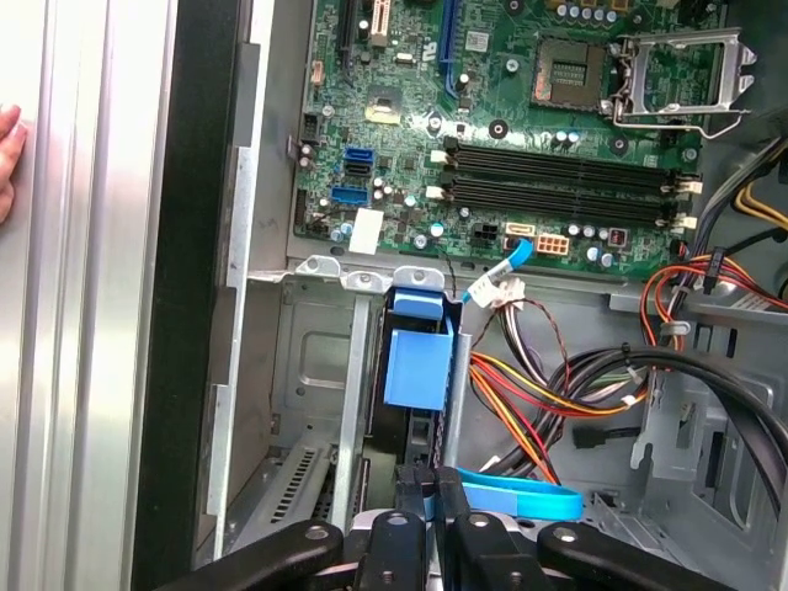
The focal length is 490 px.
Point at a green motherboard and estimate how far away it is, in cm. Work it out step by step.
Location: (505, 92)
Edges: (305, 103), (699, 142)
Span in the image = √((699 - 305)² + (142 - 103)²) = 396 px
Physical span ≈ 24.3 cm
Distance from the camera = focal length · physical span / span in the image = 490 · 24.3 / 396 = 30.1 cm
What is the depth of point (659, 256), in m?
0.30
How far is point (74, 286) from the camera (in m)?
0.33
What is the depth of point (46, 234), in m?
0.33
